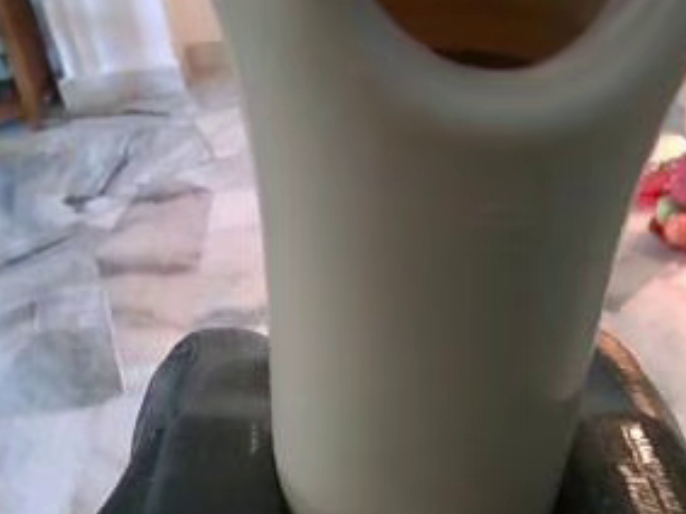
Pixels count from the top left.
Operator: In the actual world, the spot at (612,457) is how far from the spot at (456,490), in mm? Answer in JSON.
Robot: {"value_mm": 16}
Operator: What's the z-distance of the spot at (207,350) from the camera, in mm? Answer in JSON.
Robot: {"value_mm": 85}
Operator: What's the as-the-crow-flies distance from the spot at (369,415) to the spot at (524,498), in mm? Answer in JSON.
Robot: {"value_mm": 13}
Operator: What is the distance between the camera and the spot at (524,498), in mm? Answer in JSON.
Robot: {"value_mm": 64}
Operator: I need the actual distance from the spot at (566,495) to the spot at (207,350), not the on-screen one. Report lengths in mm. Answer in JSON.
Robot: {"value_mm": 33}
